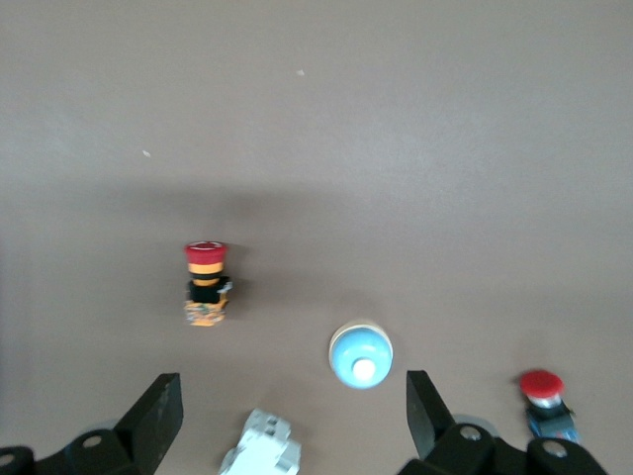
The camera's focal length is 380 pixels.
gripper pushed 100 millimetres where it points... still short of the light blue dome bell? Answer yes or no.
yes

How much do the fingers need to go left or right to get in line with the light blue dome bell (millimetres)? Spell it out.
right: fifty-four millimetres

